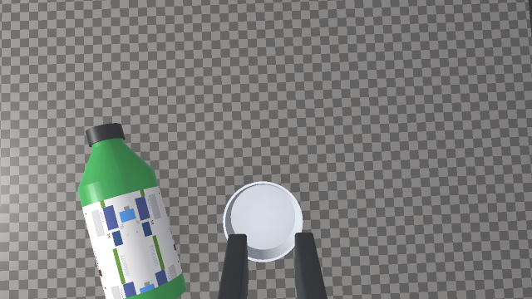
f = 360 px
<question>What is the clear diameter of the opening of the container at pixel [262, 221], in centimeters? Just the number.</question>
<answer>6.4</answer>
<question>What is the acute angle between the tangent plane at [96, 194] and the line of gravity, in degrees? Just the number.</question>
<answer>78</answer>
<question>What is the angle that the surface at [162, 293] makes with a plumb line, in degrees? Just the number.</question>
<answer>50</answer>
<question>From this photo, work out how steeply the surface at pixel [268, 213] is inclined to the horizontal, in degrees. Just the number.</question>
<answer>0</answer>
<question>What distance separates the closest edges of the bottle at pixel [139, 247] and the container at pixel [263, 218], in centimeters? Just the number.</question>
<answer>4.6</answer>
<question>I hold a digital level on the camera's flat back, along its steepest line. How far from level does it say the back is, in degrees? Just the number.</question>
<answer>4</answer>
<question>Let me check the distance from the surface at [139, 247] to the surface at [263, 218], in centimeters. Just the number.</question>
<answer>11.4</answer>
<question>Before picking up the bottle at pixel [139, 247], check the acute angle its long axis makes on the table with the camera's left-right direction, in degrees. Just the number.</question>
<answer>74</answer>
